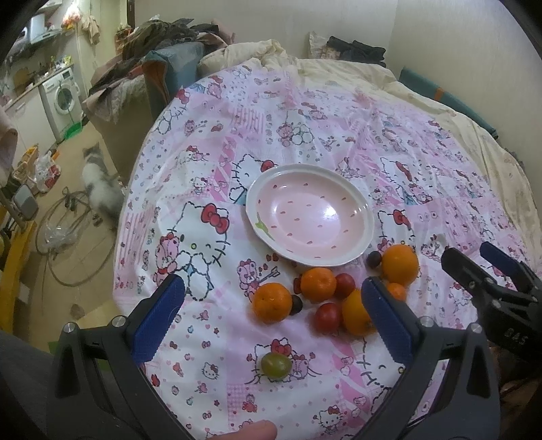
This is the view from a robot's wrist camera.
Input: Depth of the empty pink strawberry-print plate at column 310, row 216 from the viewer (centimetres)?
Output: Approx. 32.8 centimetres
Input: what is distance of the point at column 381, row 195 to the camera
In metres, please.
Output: Approx. 0.358 metres
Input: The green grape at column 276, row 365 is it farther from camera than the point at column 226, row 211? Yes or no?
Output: No
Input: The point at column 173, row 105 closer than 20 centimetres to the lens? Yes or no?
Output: No
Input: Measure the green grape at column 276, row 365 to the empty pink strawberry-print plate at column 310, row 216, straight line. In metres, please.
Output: Approx. 0.224 metres
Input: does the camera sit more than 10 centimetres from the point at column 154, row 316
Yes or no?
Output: No
